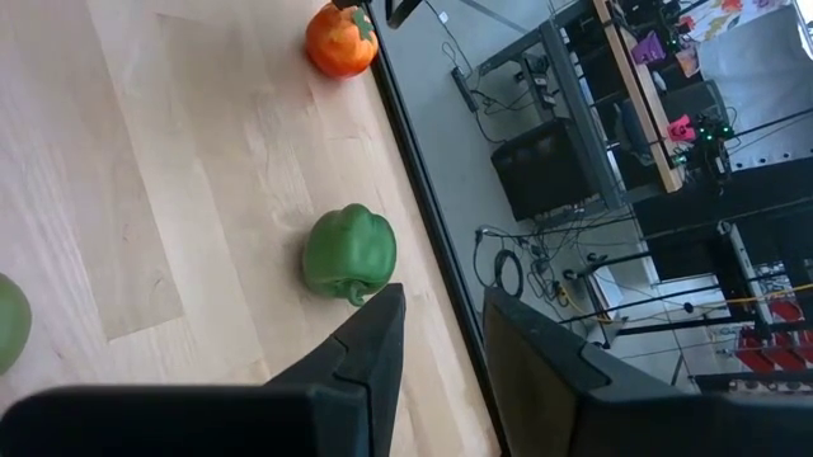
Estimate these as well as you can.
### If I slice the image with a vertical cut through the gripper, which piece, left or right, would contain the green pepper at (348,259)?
left

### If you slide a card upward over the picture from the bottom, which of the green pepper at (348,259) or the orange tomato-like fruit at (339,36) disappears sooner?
the green pepper

